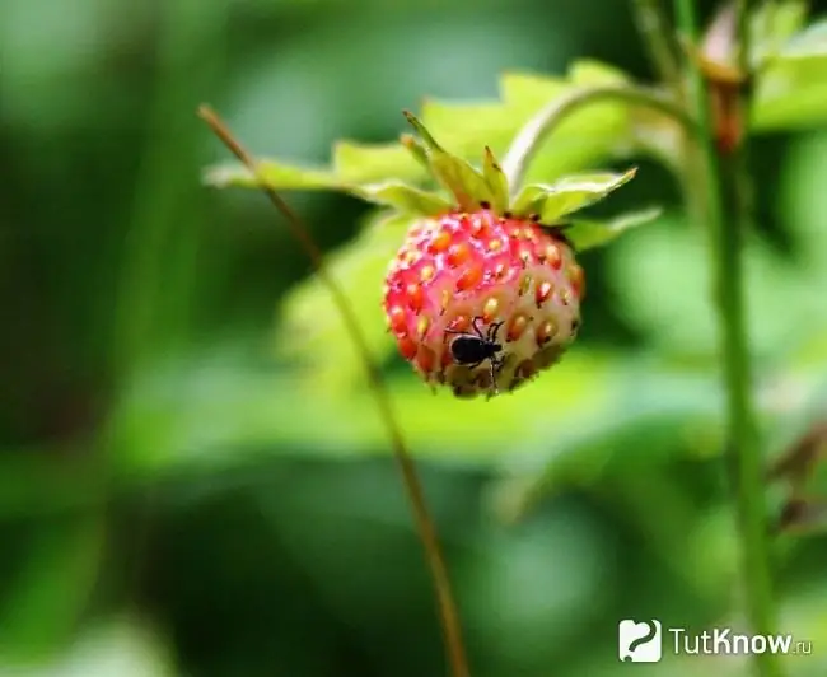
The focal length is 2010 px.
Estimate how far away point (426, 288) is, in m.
0.112
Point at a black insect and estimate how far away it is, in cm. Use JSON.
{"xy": [477, 348], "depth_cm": 10.9}
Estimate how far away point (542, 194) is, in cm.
11.2
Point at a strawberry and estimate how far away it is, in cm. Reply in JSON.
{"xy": [486, 274], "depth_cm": 11.0}
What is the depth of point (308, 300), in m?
0.160
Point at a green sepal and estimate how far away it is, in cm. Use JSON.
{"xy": [566, 195], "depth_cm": 11.2}
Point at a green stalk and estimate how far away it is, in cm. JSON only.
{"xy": [568, 108], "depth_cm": 11.9}
